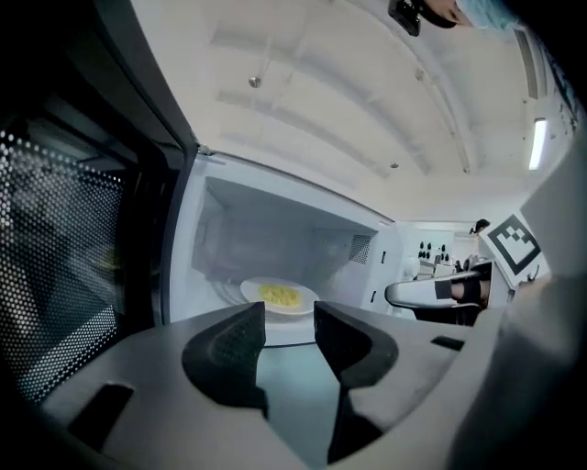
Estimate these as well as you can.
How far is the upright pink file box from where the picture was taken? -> I don't see the upright pink file box anywhere in the frame.
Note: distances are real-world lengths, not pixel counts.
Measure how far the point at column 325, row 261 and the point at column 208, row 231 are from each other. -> 320mm
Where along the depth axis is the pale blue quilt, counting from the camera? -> No pale blue quilt in view, so I can't say.
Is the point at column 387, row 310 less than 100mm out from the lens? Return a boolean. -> false
